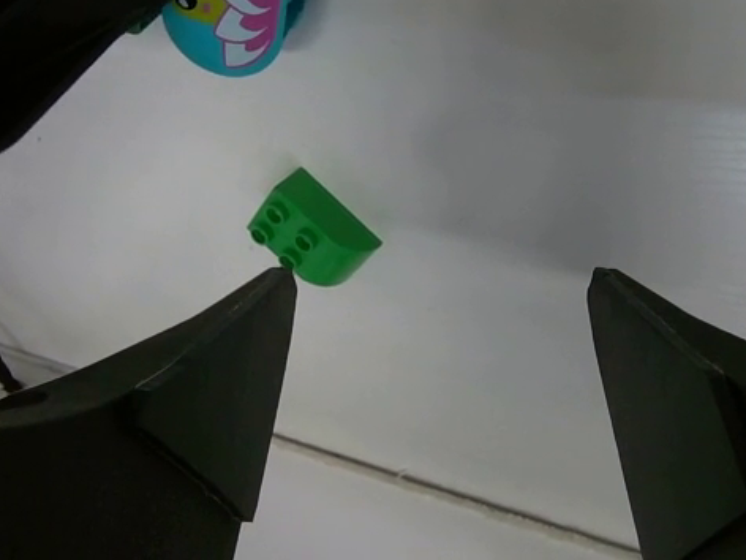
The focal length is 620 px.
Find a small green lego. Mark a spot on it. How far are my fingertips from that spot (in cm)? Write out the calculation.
Where the fingertips would meet: pixel (440, 278), depth ≈ 14.9 cm
Small green lego: pixel (302, 223), depth ≈ 25.0 cm
Forward = object depth − fingertip depth = 25.0 − 14.9 = 10.1 cm
Right of the fingertips ≈ -5.7 cm
Down from the fingertips ≈ -0.7 cm
Total distance = √(forward² + right² + down²) = √(10.1² + (-5.7)² + (-0.7)²) = 11.6 cm
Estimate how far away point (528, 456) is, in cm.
29.0
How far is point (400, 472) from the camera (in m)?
0.34
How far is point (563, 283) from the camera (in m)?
0.23
